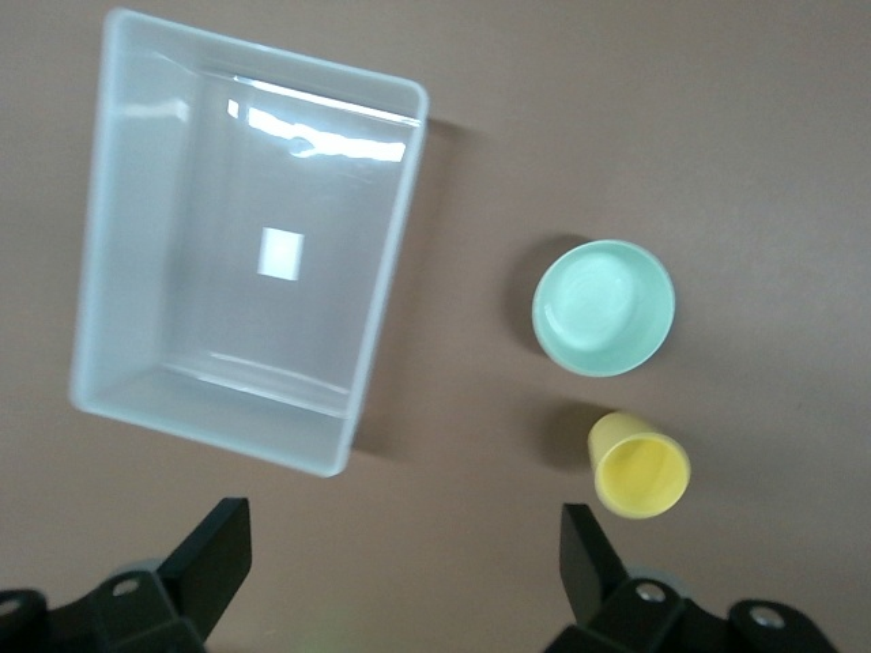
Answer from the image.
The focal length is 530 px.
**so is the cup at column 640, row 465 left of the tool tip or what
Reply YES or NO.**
NO

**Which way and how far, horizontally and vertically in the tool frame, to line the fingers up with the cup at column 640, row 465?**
Right 20.1 cm, down 9.5 cm.

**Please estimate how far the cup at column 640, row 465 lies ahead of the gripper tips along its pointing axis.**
About 33.1 cm.

